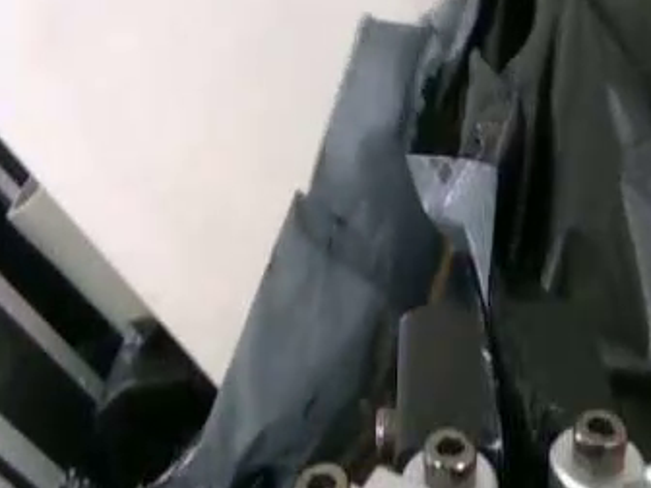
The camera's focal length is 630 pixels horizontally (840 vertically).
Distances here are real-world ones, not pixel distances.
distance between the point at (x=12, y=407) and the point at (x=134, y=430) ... 29.9 cm
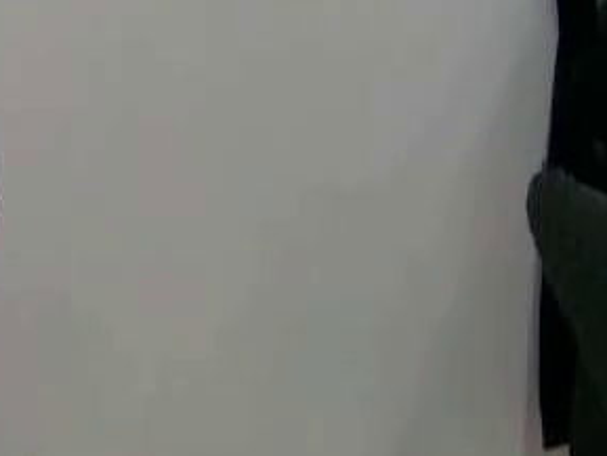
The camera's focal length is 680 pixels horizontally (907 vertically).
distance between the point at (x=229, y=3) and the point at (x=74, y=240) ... 16.4 cm
